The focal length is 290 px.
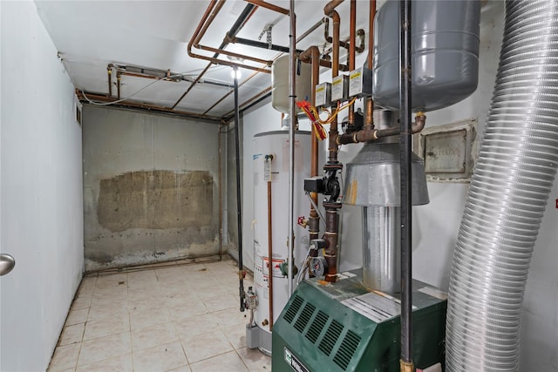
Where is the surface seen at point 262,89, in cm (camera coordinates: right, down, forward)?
(-19, -116, 346)

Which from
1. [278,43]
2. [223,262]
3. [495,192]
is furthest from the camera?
[223,262]

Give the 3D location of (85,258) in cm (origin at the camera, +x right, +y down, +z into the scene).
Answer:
(-281, 105, 418)

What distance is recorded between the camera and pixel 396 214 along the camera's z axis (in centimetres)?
117

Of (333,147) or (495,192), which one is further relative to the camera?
(333,147)

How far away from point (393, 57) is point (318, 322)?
1.01m

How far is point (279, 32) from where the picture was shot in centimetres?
214

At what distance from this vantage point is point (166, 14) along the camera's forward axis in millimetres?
1951

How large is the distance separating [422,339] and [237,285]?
2.95 m

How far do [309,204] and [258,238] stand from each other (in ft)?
1.59

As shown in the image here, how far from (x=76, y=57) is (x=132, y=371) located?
8.88ft

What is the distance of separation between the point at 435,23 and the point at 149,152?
176 inches

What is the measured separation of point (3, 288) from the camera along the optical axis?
3.88 feet

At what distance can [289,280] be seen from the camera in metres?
1.49

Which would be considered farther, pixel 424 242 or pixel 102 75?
pixel 102 75

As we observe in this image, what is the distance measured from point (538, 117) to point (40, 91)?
2.68 m

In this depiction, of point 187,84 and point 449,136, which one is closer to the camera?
point 449,136

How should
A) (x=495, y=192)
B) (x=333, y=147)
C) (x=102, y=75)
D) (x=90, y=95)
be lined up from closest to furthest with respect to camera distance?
(x=495, y=192)
(x=333, y=147)
(x=102, y=75)
(x=90, y=95)

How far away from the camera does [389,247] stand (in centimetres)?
118

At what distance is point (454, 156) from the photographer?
1452 mm

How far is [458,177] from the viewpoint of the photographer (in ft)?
4.70

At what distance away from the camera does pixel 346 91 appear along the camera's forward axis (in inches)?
52.0

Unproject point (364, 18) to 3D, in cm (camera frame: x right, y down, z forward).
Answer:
(56, -111, 190)
